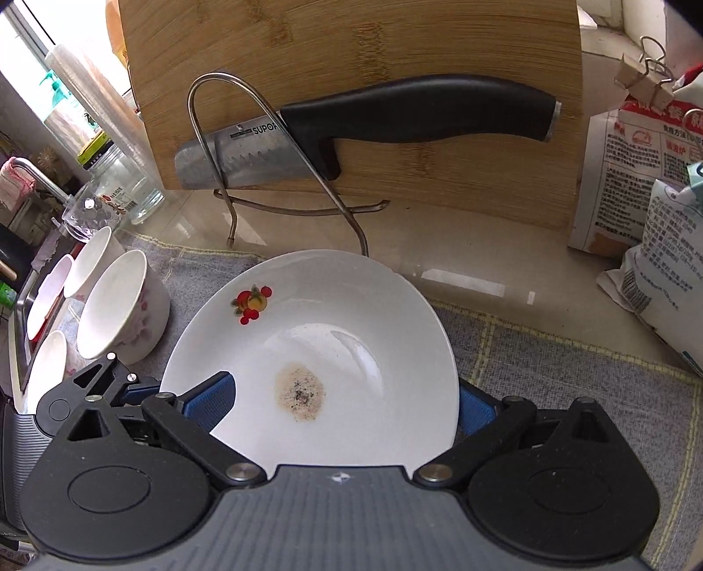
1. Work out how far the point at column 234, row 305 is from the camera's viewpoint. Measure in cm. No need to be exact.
~21 cm
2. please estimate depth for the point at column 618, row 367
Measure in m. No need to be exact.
~0.12 m
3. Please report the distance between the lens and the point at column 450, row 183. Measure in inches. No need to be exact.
~6 in
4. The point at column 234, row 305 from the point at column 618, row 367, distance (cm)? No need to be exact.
~24 cm
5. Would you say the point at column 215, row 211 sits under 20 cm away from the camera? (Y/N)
N
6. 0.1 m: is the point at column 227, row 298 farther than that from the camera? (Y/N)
Y
